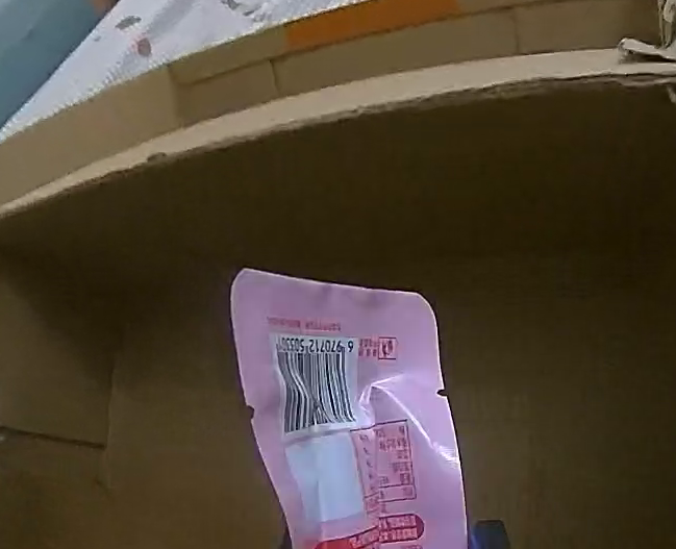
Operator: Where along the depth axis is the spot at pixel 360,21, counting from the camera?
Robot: About 329 mm.
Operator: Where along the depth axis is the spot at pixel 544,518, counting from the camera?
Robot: About 197 mm.
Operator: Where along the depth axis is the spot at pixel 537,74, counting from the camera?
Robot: About 145 mm.
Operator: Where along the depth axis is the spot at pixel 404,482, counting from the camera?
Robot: About 104 mm.
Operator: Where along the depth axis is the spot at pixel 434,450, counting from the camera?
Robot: About 108 mm.
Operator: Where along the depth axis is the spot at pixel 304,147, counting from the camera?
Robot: About 179 mm.
